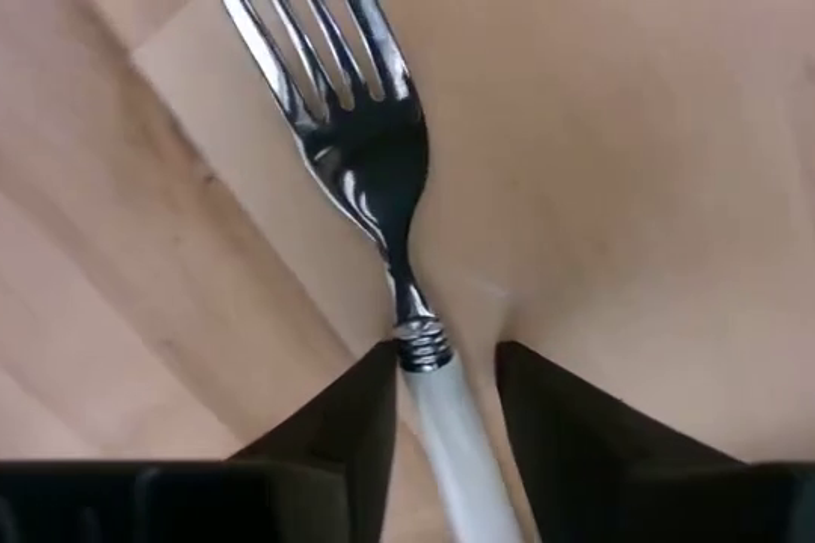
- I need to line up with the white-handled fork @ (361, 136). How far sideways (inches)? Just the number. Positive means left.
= 0.7
